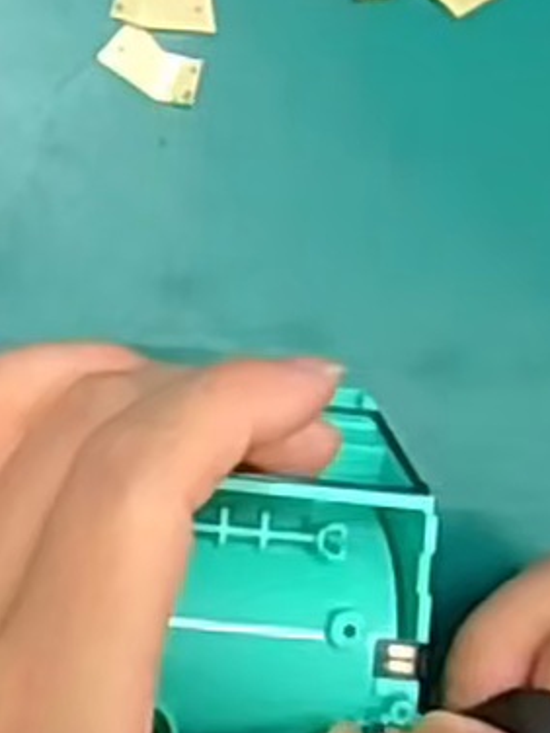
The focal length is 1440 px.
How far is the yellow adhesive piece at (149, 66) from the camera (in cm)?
28.8
